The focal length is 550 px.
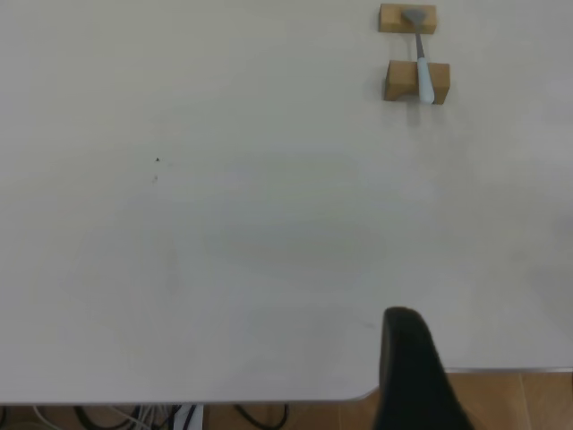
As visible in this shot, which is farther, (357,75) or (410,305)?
(357,75)

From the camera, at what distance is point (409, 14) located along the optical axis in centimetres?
60.7

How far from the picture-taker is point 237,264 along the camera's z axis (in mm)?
508

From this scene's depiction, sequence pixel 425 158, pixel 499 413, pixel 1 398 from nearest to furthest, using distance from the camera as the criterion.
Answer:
pixel 1 398 → pixel 425 158 → pixel 499 413

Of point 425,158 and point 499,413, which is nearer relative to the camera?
point 425,158

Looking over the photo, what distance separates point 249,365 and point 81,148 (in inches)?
11.17

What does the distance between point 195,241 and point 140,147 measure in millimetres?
123

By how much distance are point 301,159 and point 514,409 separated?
1103 millimetres

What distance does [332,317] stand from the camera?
1.592 feet

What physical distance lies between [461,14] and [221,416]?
1023 millimetres

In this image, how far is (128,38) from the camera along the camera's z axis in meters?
0.626

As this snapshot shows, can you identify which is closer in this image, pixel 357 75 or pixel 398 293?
pixel 398 293

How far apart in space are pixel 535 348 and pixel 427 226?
13.9cm

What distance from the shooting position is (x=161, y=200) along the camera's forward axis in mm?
538

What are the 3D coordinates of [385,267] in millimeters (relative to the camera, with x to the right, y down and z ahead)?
(85, 42, 503)

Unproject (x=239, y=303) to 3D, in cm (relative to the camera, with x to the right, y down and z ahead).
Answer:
(-4.7, 7.4, 49.3)

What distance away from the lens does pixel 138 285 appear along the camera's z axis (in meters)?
0.502

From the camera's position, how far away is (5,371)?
18.62 inches

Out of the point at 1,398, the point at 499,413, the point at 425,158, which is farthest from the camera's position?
the point at 499,413

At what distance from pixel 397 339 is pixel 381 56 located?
1.782 feet

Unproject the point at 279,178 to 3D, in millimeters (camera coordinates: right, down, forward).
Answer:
(-12, -43, 545)

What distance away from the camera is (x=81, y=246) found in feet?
1.704

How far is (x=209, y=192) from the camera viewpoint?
541 mm
